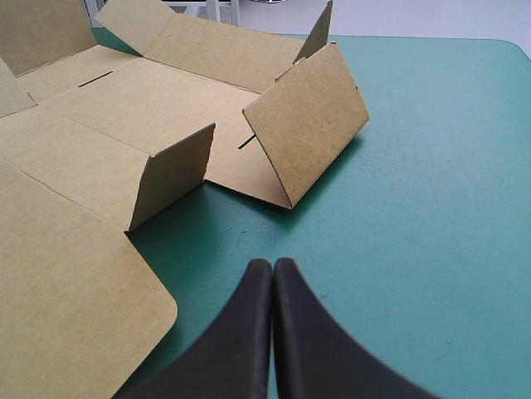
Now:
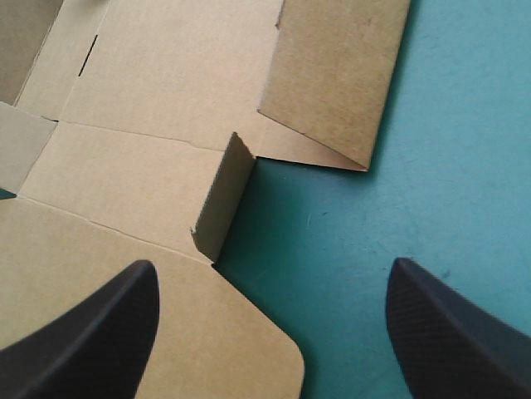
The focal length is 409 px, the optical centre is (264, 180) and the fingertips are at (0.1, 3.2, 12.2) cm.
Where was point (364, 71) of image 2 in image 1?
[315, 146]
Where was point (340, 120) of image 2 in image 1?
[289, 159]
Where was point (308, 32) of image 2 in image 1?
[292, 97]
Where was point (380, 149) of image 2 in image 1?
[304, 205]
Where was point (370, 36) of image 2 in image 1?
[326, 130]
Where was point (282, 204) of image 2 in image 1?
[211, 216]
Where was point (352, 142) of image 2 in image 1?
[290, 180]
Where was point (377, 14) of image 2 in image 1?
[335, 122]
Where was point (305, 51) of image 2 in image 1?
[286, 105]
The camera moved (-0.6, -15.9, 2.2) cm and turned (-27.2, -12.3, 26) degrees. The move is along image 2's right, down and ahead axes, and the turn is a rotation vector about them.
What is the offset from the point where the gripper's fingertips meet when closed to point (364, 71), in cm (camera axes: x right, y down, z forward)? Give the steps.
Same point in image 1: (315, 146)
Lens distortion: small
With the camera's turn undone = (315, 146) rotated by (27.2, 12.3, -26) degrees = (349, -125)
Shift in y = -125 − 71 = -196 px
Pixels from centre = -125 − 180 = -305 px
Depth = (focal length × move down − pixels from centre × move ahead) / shift = (409 × (-15.9) − (-305) × 2.2) / (-196) = (-6503.1 − (-671)) / (-196) = -5832.1 / (-196) = 29.8 cm
Right of the camera = (x − centre x) × depth / focal length = (364 − 264) × 29.8 / 409 = 7.3 cm
Down from the camera = (y − centre y) × depth / focal length = (71 − 180) × 29.8 / 409 = -7.9 cm
From the fingertips = (right, down, depth) − fingertips = (7.3, -7.9, 29.8) − (0.1, 3.2, 12.2) = (7.2, -11.1, 17.6) cm
Between the fingers? no
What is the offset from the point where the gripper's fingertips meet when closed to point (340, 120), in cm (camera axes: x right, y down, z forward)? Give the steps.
Same point in image 1: (289, 159)
Lens distortion: small
With the camera's turn undone = (289, 159) rotated by (27.2, 12.3, -26) degrees = (325, -90)
Shift in y = -90 − 120 = -210 px
Pixels from centre = -90 − 180 = -270 px
Depth = (focal length × move down − pixels from centre × move ahead) / shift = (409 × (-15.9) − (-270) × 2.2) / (-210) = (-6503.1 − (-594)) / (-210) = -5909.1 / (-210) = 28.1 cm
Right of the camera = (x − centre x) × depth / focal length = (340 − 264) × 28.1 / 409 = 5.2 cm
Down from the camera = (y − centre y) × depth / focal length = (120 − 180) × 28.1 / 409 = -4.1 cm
From the fingertips = (right, down, depth) − fingertips = (5.2, -4.1, 28.1) − (0.1, 3.2, 12.2) = (5.1, -7.3, 15.9) cm
Between the fingers? no
